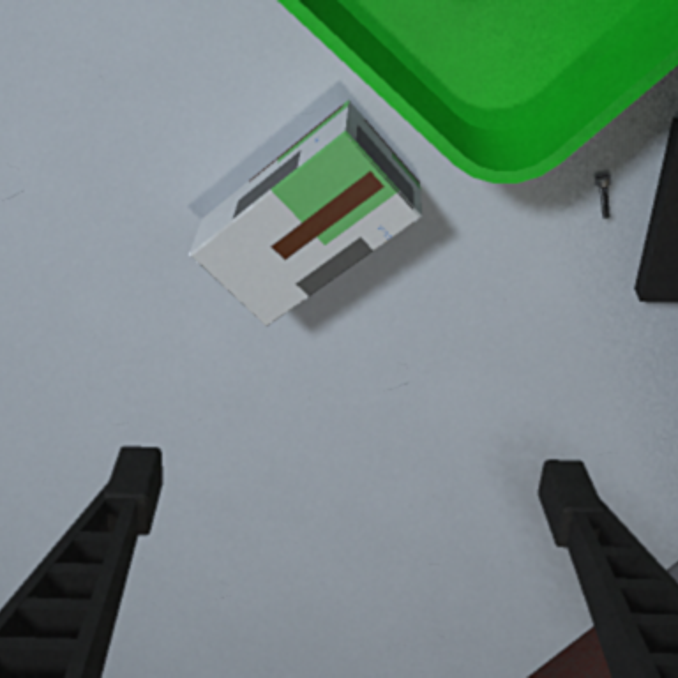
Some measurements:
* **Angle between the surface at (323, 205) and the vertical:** 90°
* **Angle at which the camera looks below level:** 54°
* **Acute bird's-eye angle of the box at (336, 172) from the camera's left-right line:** 41°
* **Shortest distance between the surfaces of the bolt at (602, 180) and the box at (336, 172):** 6.1 cm
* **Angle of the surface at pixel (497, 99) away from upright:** 90°
